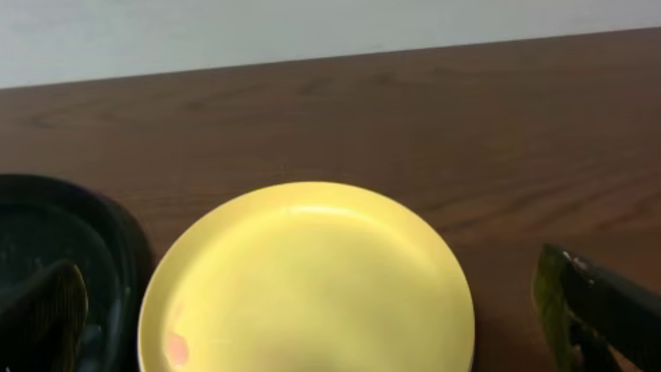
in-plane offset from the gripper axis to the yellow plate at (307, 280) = 1 cm to the right / 14 cm down
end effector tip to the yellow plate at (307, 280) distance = 21 cm
